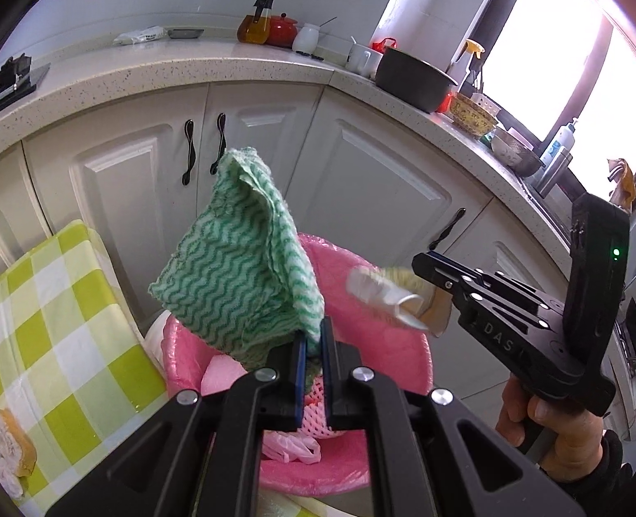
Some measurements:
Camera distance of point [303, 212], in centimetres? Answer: Roughly 73.9 centimetres.
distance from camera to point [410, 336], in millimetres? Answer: Roughly 244 millimetres.
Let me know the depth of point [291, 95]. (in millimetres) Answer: Roughly 450 millimetres.
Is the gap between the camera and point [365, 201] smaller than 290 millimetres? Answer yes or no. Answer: No.
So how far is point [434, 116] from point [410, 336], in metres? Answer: Roughly 0.501 metres.
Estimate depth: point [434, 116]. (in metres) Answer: Roughly 0.478 metres.
